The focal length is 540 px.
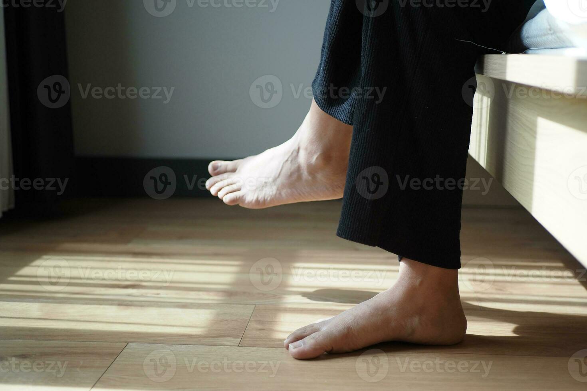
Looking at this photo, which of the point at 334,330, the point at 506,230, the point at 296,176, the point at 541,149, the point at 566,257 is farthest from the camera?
the point at 506,230

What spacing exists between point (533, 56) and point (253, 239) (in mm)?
971

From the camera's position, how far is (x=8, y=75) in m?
1.54

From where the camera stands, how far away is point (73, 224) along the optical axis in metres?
1.56

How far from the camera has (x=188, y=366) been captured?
30.1 inches

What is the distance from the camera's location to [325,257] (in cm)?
129

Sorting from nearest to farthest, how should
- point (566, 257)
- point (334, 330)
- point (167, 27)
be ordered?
1. point (334, 330)
2. point (566, 257)
3. point (167, 27)

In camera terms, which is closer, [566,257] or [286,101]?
[566,257]

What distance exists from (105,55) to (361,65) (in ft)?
4.30

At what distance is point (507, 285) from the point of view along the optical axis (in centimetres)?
110

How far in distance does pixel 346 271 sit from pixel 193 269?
1.10 feet

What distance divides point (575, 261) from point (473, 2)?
73 cm

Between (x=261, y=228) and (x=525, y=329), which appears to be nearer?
(x=525, y=329)

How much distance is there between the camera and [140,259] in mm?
1261

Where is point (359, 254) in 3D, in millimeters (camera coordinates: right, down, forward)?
(158, 142, 1311)

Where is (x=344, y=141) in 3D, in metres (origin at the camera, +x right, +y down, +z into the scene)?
(0.09, -0.10, 0.98)

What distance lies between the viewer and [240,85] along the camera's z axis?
1829 mm

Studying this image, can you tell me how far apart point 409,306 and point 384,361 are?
9cm

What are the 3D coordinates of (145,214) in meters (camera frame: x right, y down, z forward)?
(-0.46, 0.06, 1.67)

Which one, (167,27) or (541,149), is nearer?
(541,149)

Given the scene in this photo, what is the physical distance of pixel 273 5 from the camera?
5.81 feet

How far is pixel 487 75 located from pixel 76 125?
1542 millimetres

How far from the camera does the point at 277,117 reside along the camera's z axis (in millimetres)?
1836
